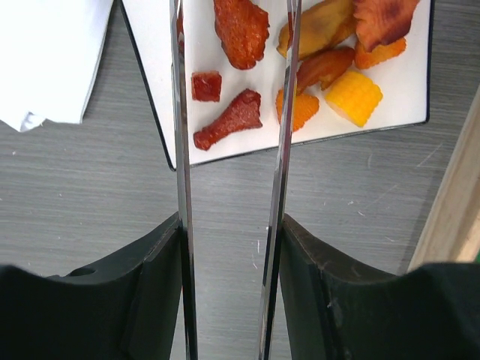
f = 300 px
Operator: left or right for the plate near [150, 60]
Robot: Left
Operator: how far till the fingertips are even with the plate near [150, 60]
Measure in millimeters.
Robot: 130 millimeters
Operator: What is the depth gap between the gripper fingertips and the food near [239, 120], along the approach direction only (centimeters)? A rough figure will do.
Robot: 10 centimeters
